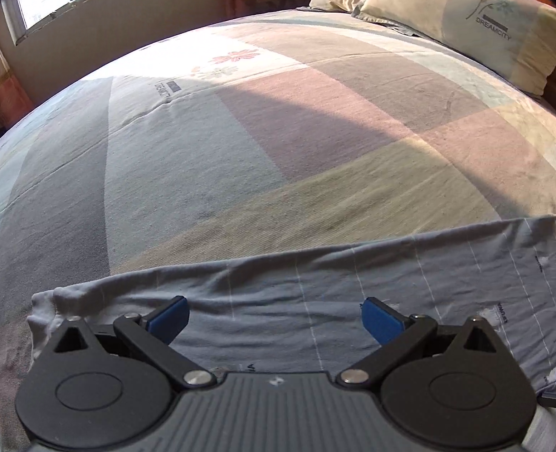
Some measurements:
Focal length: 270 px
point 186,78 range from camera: 0.41m.
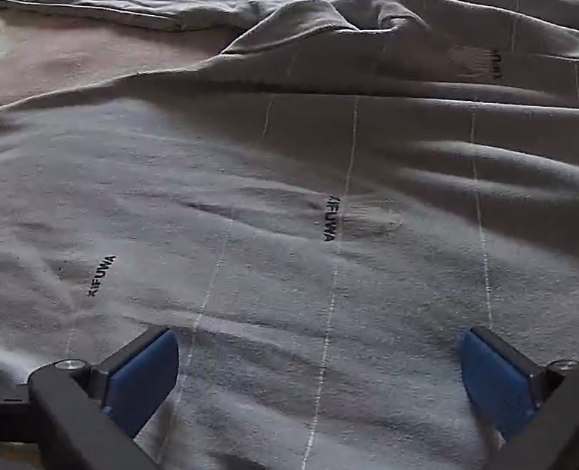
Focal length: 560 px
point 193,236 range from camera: 0.20m.
